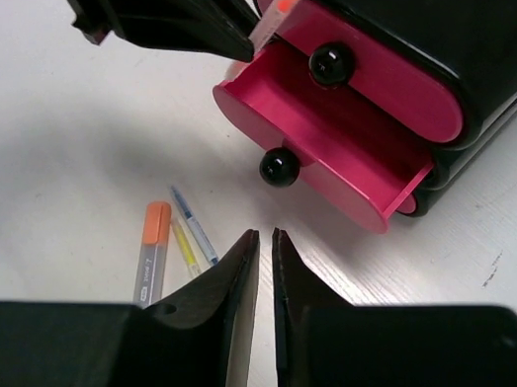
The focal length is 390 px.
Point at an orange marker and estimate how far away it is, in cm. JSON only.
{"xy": [150, 270], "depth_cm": 35.0}
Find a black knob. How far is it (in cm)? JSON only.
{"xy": [280, 166], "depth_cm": 28.1}
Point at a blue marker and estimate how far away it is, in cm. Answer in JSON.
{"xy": [199, 235], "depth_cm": 36.6}
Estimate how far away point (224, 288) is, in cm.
9.3
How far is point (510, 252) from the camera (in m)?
0.342
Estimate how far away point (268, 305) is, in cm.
34.0
